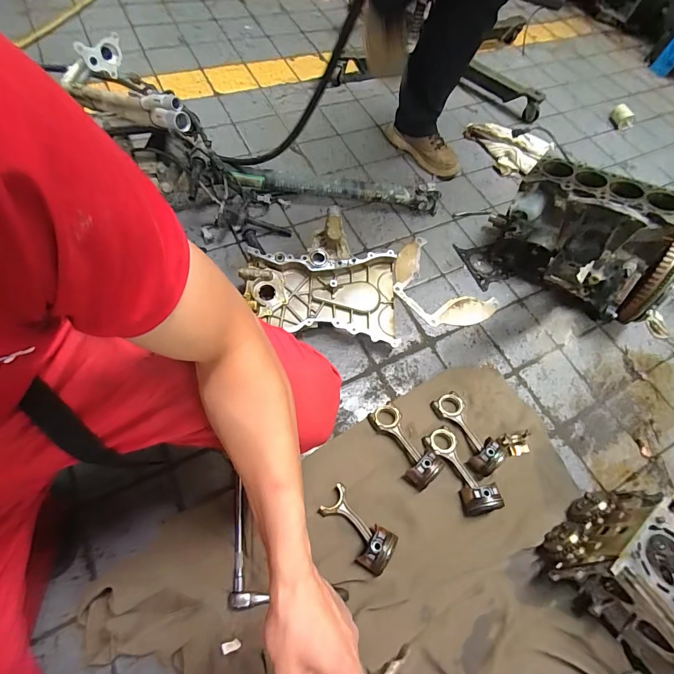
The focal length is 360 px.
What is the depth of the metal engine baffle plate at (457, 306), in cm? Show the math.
Edge pixels: (401, 247), (487, 319)
Actual span ~ 30.3 cm
Span in the image = sqrt((487 - 401)**2 + (319 - 247)**2) = 112 px
Distance from the camera = focal length * actual span / span in the image = 360 * 30.3 / 112 = 97.4 cm
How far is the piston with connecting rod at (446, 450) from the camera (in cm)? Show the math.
Edge pixels: (439, 427), (488, 513)
Actual span ~ 20.0 cm
Span in the image = sqrt((488 - 439)**2 + (513 - 427)**2) = 99 px
Distance from the camera = focal length * actual span / span in the image = 360 * 20.0 / 99 = 72.7 cm
